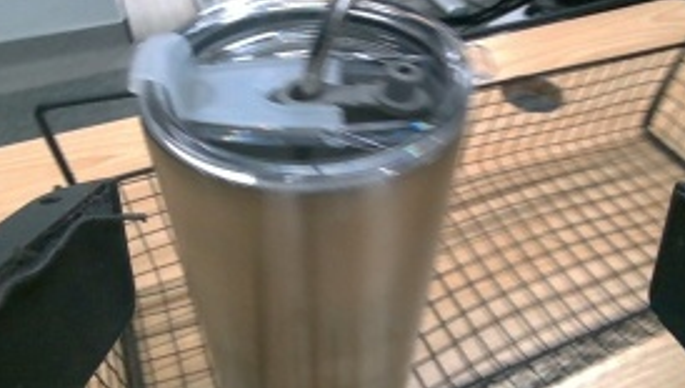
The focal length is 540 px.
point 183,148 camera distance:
12.3 centimeters
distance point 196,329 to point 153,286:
3.8 centimeters
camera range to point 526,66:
44.0 centimeters
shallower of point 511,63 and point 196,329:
point 196,329
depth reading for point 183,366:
26.0 centimeters
